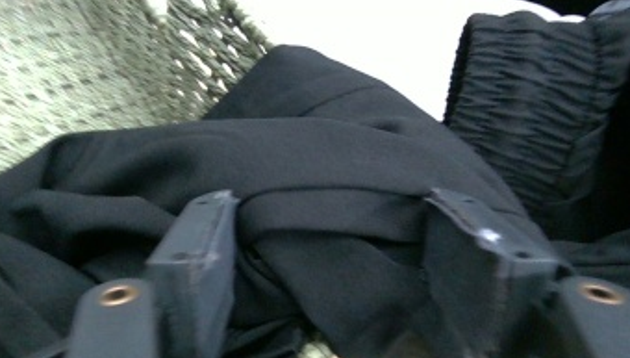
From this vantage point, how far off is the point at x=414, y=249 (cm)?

10.0

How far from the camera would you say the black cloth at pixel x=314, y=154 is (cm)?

10.3

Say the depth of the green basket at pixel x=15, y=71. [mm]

225

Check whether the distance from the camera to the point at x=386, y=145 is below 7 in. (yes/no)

yes

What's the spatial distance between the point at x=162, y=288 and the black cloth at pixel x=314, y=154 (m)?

0.051

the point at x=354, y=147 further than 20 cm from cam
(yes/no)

no

